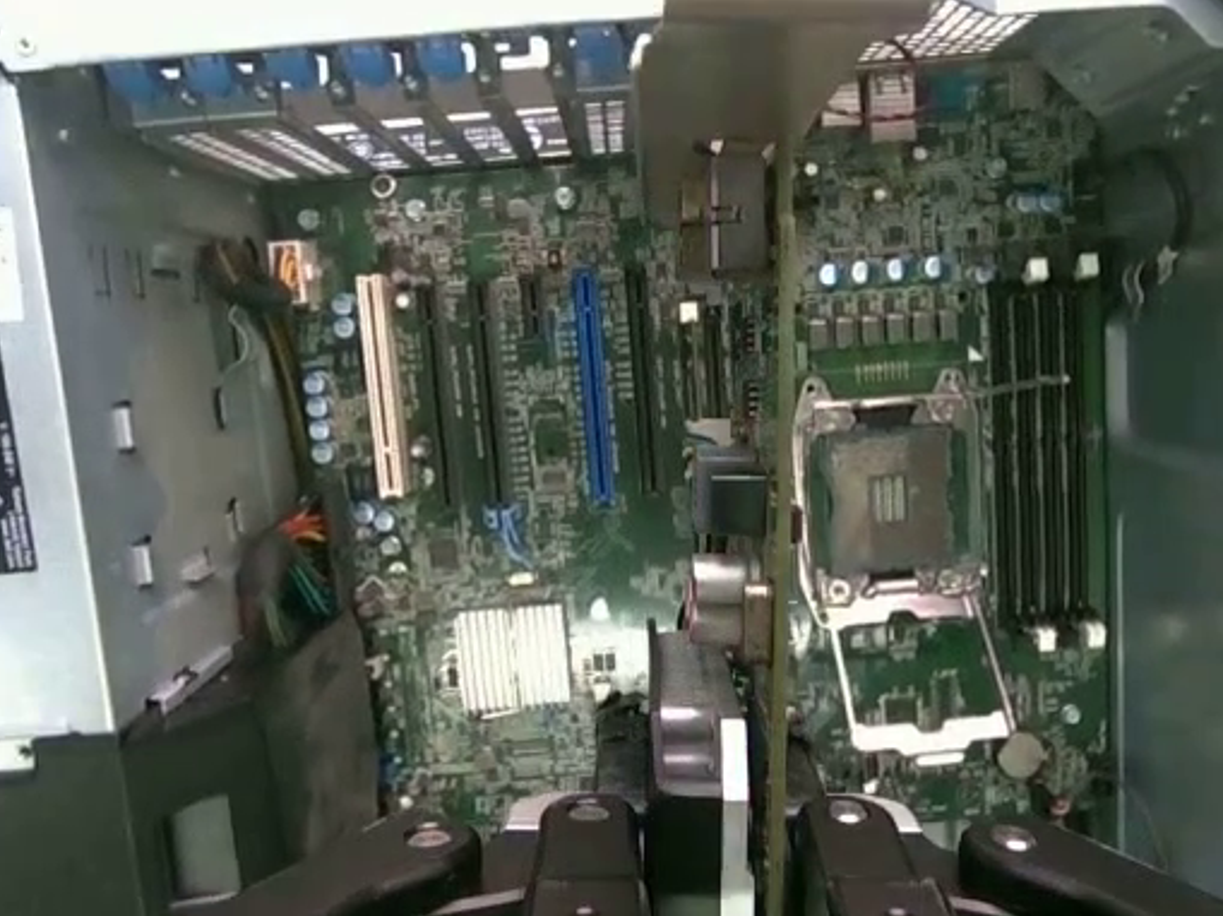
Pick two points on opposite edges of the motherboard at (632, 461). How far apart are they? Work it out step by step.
True span ≈ 31.4 cm
Opposite edges: (317, 479), (1097, 437)
Span in pixels = √((1097 − 317)² + (479 − 437)²) = 781 px
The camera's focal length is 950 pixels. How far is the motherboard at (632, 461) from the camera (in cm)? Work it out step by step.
Distance = focal length × true span / span in pixels = 950 × 31.4 / 781 = 38.2 cm
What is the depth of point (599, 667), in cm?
38.9
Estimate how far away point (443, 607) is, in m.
0.386
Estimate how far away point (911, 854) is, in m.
0.105
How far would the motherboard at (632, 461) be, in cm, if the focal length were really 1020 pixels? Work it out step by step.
Distance = focal length × true span / span in pixels = 1020 × 31.4 / 781 = 41.0 cm
